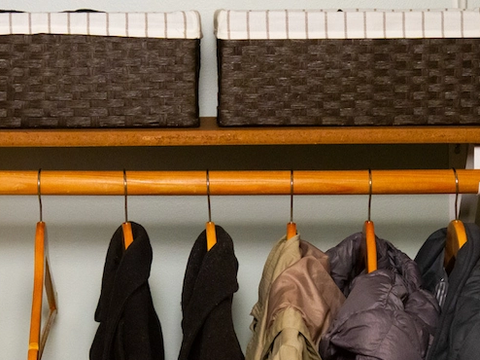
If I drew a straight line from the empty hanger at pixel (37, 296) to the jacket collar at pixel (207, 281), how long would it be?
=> 22.9 centimeters
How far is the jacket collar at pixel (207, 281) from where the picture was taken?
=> 114.4 centimeters
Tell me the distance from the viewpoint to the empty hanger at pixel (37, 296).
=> 123.4 centimeters
